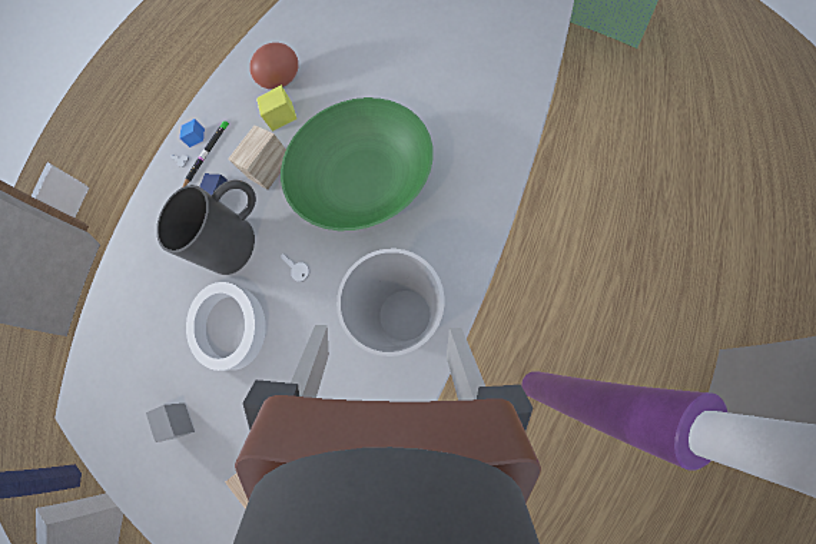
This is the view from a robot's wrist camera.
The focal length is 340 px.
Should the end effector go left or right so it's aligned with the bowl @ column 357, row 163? Left
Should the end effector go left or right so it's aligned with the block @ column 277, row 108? Left
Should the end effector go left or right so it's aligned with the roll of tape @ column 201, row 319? Left
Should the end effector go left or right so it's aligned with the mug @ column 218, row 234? Left
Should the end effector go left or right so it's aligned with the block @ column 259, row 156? Left
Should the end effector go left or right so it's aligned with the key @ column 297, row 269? Left
